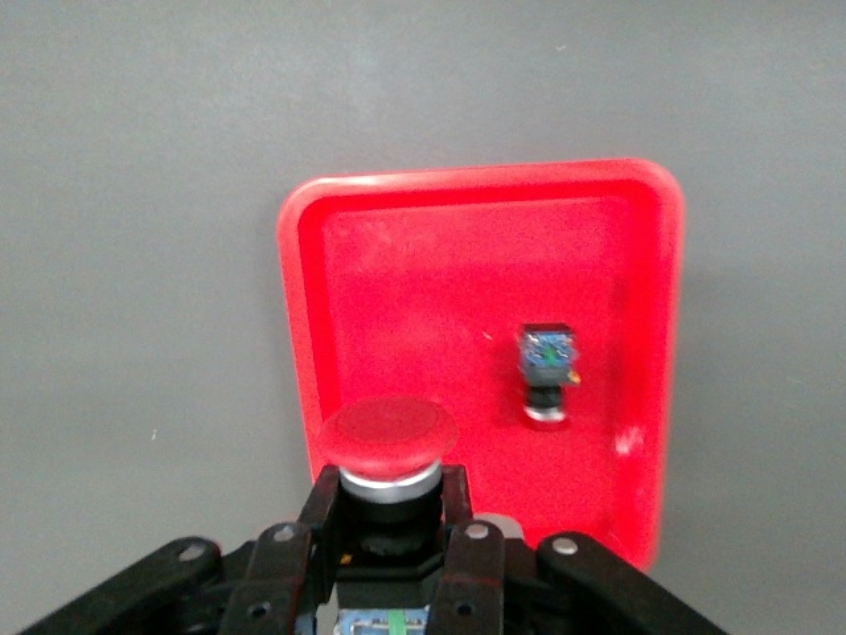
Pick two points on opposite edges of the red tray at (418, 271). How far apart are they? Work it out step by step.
Physical span ≈ 26.8 cm
Edges: (292, 336), (670, 365)
Apparent span = √((670 − 292)² + (365 − 336)²) = 379 px
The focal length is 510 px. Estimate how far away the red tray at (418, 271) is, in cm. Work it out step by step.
Distance from the camera = focal length × physical span ÷ apparent span = 510 × 26.8 ÷ 379 = 36.1 cm
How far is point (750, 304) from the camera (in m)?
0.38
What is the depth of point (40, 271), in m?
0.37
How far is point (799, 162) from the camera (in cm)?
34.9
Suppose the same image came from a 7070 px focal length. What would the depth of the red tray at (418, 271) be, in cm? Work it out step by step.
Distance from the camera = focal length × physical span ÷ apparent span = 7070 × 26.8 ÷ 379 = 499.9 cm
